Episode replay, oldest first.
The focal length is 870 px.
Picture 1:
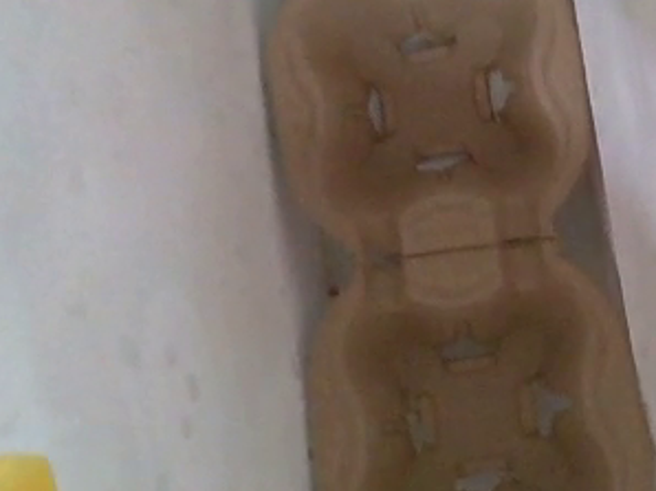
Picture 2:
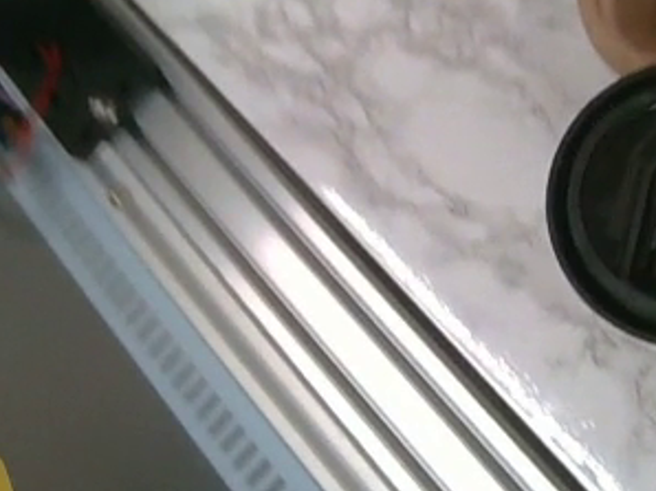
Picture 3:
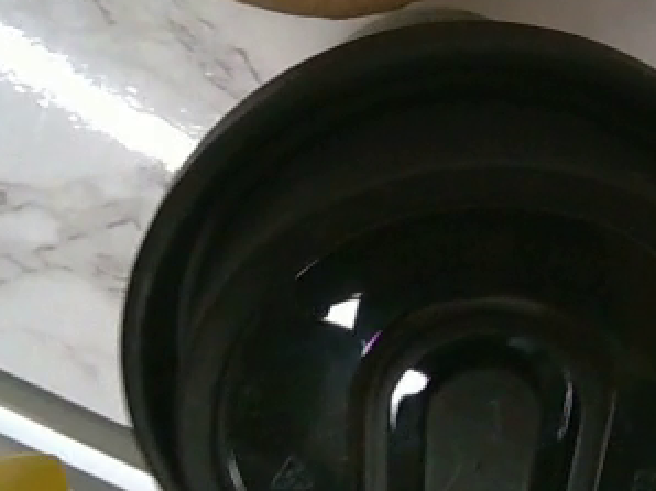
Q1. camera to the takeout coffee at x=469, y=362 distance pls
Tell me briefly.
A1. The camera is 95 millimeters from the takeout coffee at x=469, y=362.

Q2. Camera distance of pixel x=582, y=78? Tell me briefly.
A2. Maybe 94 millimeters.

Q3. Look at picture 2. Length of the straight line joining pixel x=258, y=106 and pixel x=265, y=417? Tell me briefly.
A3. Close to 158 millimeters.

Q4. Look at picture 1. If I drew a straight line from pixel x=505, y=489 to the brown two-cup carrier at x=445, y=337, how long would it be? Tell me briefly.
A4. The distance is about 54 millimeters.

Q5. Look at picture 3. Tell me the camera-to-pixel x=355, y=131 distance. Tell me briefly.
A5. The depth is 97 millimeters.

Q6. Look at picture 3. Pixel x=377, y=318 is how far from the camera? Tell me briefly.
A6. Somewhere near 95 millimeters.

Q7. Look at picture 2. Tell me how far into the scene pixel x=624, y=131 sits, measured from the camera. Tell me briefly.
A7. 252 millimeters, roughly.

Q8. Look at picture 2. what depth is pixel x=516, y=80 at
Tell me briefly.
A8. Pixel x=516, y=80 sits about 392 millimeters away.

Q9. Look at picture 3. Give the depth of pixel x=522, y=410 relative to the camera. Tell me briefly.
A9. 97 millimeters, roughly.

